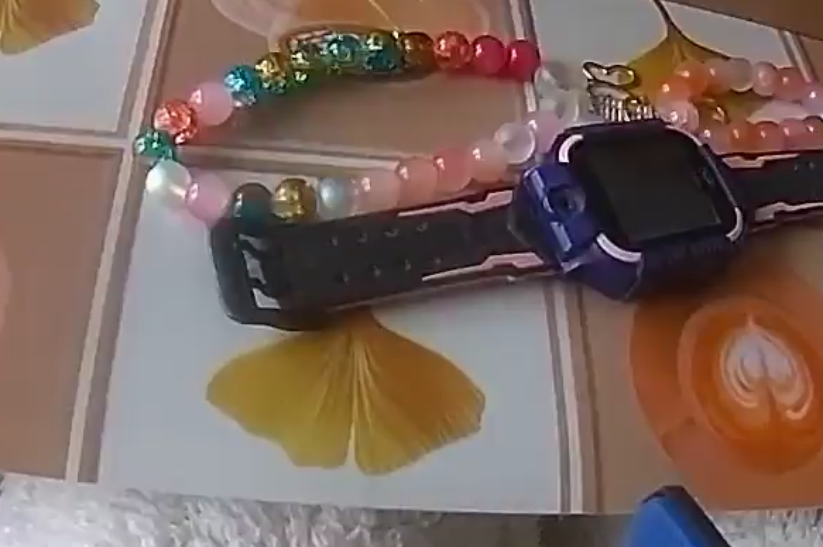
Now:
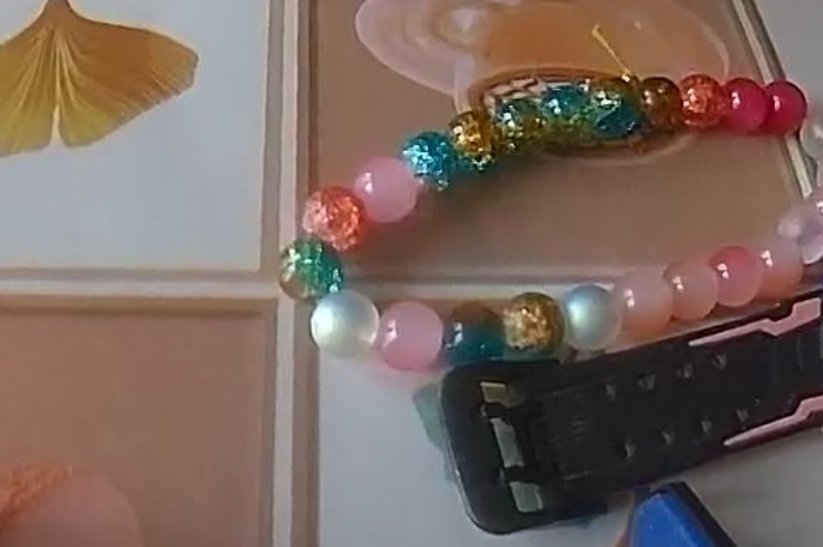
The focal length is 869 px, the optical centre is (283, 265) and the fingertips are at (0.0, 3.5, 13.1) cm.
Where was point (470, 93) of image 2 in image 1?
[281, 38]
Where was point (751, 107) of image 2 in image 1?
[491, 56]
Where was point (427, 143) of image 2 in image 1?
[241, 73]
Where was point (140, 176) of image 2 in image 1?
[48, 73]
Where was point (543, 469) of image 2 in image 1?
[279, 286]
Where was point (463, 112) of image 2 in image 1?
[272, 51]
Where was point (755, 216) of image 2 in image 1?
[478, 130]
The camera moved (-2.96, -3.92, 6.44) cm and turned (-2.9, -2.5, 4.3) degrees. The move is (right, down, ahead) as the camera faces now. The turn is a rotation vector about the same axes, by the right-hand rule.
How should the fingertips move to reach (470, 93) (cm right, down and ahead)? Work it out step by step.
In image 1: (281, 38)
Lens distortion: small
With the camera's turn undone = (281, 38) rotated by (2.9, 2.5, -4.3) degrees = (300, -10)
Parallax in x = 300 - 470 = -170 px
Pixels from centre = 300 - 283 = 17 px
Depth = (focal length * move right - pixels from centre * move ahead) / parallax = (869 * (-2.96) - 17 * 6.44) / (-170) = (-2572.24 - 109.48) / (-170) = -2681.72 / (-170) = 15.8 cm
Right of the camera = (x - centre x) * depth / focal length = (470 - 283) * 15.8 / 869 = 3.4 cm
Down from the camera = (y - centre y) * depth / focal length = (93 - 265) * 15.8 / 869 = -3.1 cm
Offset = (right, down, depth) - fingertips = (3.4, -3.1, 15.8) - (0.0, 3.5, 13.1) = (3.4, -6.6, 2.7) cm
Between the fingers? no
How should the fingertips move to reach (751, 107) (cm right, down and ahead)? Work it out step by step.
In image 1: (491, 56)
Lens distortion: too large to triangulate
Depth: about 14.3 cm
Right of the camera: about 8.7 cm
Down from the camera: about -2.9 cm
Offset = (right, down, depth) - fingertips = (8.7, -2.9, 14.3) - (0.0, 3.5, 13.1) = (8.7, -6.4, 1.2) cm
Between the fingers? no
